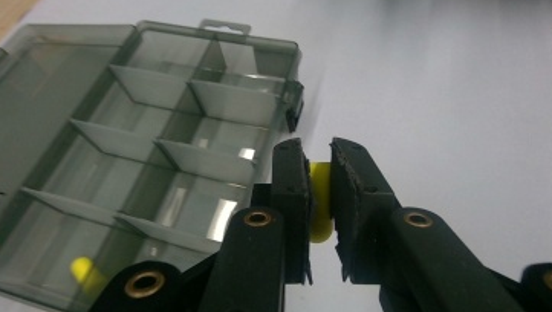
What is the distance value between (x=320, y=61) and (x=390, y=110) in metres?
0.074

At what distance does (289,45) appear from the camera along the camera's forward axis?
23.3cm

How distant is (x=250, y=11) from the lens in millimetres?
318

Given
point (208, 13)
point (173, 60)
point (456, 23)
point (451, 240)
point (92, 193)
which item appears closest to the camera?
point (451, 240)

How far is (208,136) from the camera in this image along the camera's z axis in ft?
0.820

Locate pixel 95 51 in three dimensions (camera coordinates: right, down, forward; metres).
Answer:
(-0.158, -0.092, 0.292)

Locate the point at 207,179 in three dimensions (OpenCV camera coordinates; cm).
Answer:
(-4.7, 1.6, 23.2)

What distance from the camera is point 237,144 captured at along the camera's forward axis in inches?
9.65

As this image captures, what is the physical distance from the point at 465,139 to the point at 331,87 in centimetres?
10.8

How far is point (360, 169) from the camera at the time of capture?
3.32 inches

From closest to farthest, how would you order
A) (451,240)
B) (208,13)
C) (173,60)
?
1. (451,240)
2. (173,60)
3. (208,13)

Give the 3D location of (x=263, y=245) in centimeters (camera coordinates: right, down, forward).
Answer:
(-0.2, 1.7, 6.4)

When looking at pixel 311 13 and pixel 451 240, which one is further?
pixel 311 13

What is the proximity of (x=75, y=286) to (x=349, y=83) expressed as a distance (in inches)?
9.32

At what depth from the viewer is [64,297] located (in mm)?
205

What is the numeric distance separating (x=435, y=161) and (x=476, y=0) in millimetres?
186

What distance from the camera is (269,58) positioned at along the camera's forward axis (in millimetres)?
248

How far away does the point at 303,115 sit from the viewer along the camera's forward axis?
0.256 m

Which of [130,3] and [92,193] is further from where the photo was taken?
[130,3]

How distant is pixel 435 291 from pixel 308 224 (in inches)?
1.29

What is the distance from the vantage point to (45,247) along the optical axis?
21.9 centimetres

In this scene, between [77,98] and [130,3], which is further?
[130,3]

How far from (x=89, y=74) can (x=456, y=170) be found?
299mm
